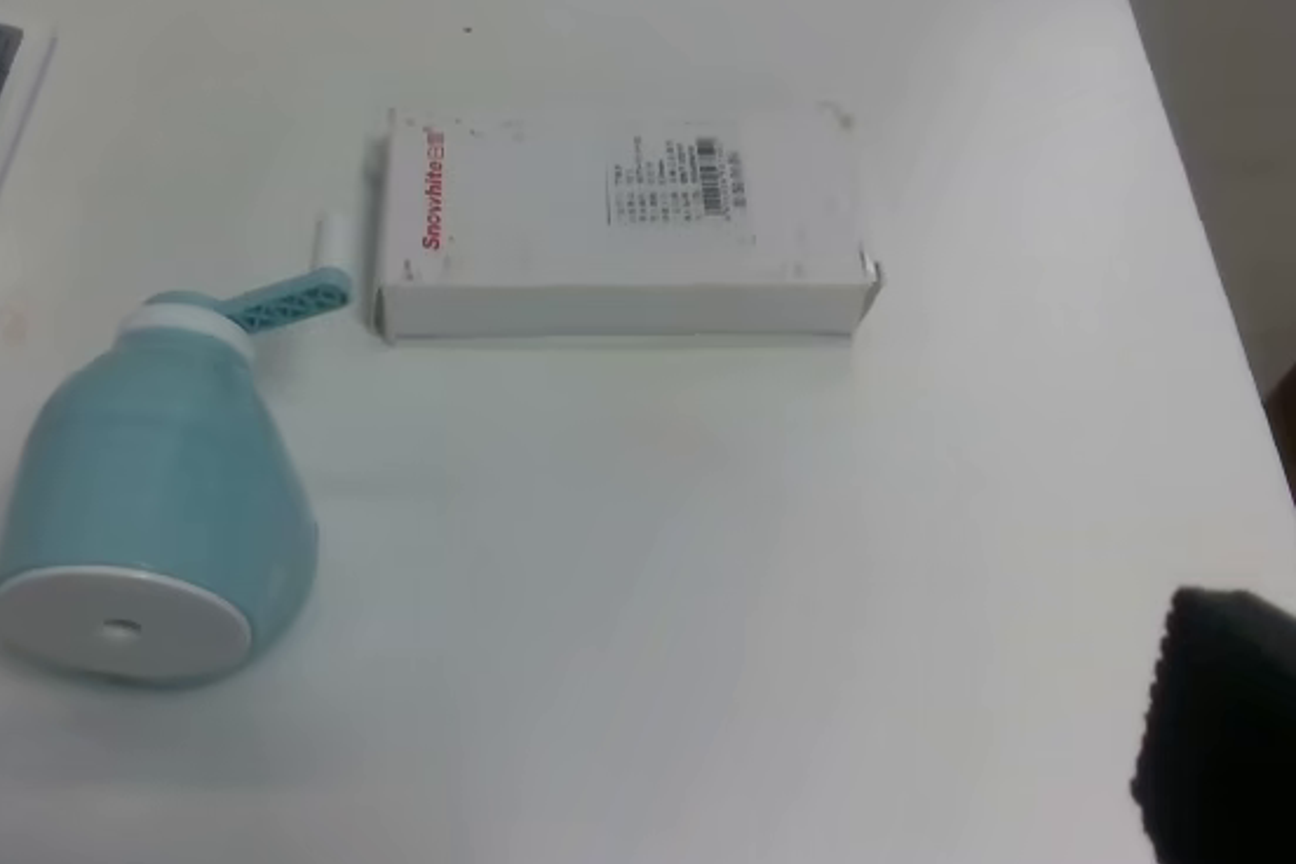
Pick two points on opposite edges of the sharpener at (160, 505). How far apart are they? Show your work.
Actual span ≈ 10.0 cm
Edge pixels: (138, 682), (188, 291)
Span in the image = √((188 - 138)² + (682 - 291)²) = 394 px
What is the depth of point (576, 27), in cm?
53.8
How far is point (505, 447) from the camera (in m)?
0.428
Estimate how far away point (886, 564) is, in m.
0.406
